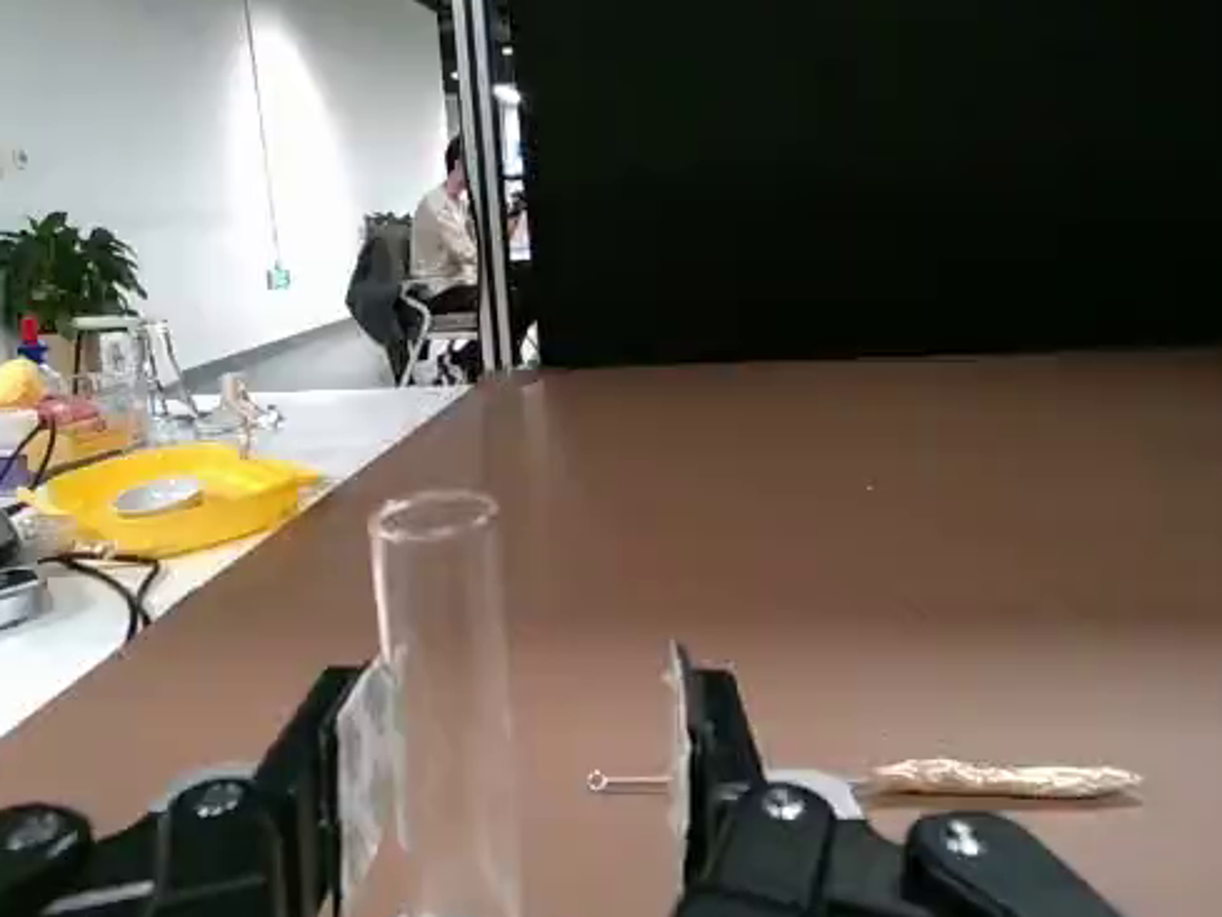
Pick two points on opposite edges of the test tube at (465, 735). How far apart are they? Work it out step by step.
Actual size ≈ 2.0 cm
Edge pixels: (395, 740), (510, 732)
Size in pixels = sqrt((510 - 395)^2 + (740 - 732)^2) = 115 px
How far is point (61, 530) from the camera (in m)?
0.641
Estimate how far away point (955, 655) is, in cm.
44.7
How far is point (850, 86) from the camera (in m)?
1.165
